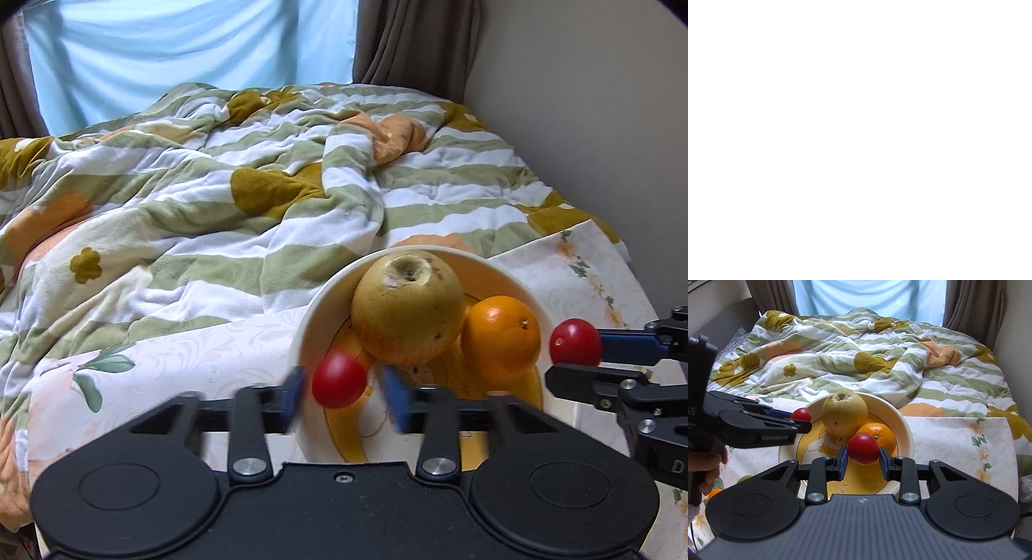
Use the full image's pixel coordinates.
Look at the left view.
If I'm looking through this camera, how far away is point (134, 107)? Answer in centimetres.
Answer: Looks like 87.6 cm.
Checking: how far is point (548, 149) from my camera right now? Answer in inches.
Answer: Depth: 30.2 in.
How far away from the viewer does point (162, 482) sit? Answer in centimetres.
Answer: The camera is 5.0 cm from point (162, 482).
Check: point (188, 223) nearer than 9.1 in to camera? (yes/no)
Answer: No
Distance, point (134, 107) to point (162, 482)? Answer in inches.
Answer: Somewhere around 54.3 in.
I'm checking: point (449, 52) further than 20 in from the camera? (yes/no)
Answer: Yes
